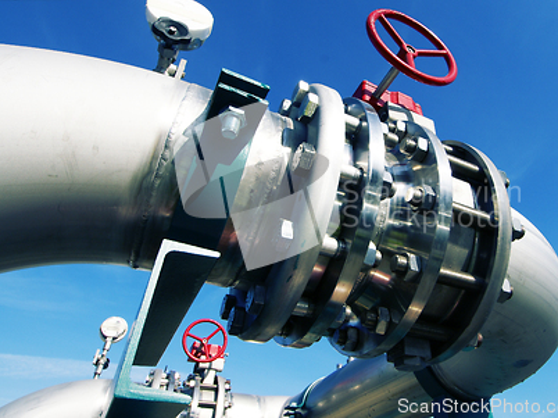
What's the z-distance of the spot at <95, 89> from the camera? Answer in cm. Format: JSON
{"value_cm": 63.8}
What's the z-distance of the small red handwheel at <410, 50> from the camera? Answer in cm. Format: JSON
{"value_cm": 97.7}
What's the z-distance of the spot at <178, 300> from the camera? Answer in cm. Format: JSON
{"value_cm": 67.7}
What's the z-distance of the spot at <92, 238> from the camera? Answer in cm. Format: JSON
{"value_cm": 66.0}
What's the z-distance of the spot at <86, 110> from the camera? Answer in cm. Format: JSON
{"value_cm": 62.2}
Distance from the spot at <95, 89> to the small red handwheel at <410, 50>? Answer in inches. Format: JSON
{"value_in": 22.3}
